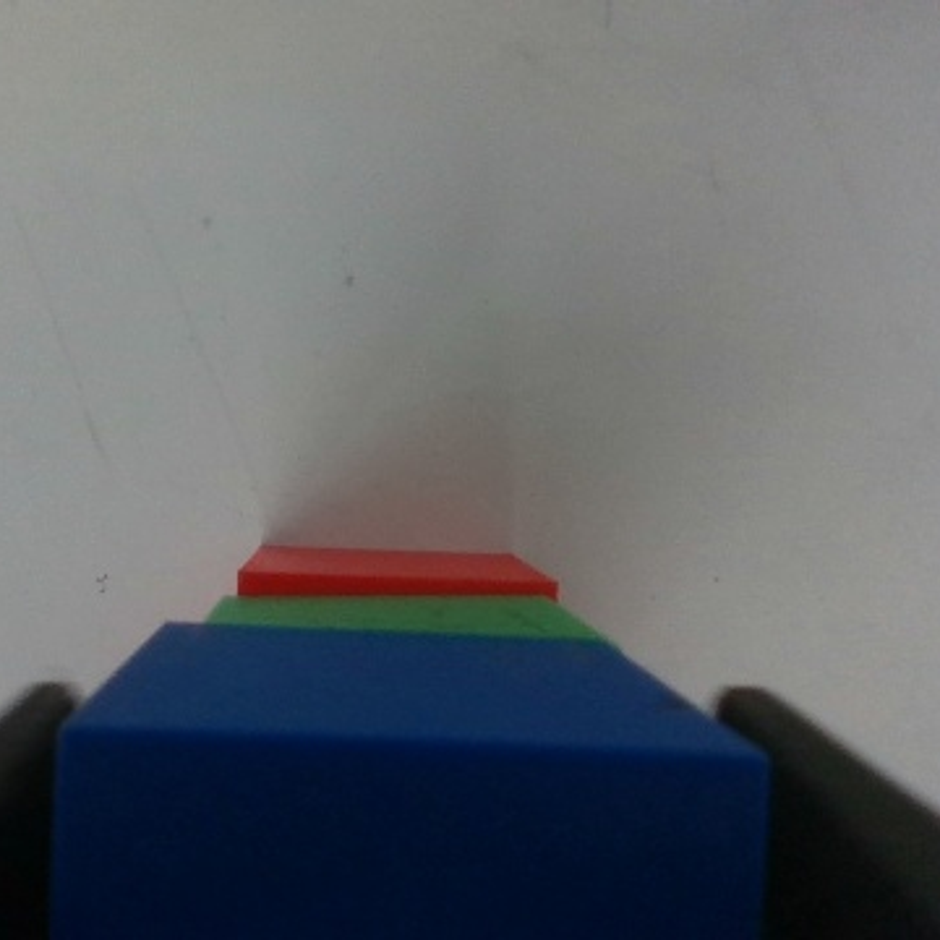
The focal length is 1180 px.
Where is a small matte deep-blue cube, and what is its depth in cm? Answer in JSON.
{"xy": [330, 784], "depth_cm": 9.5}
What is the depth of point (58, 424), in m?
0.226
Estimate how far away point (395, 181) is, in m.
0.230
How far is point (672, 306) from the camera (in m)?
0.232
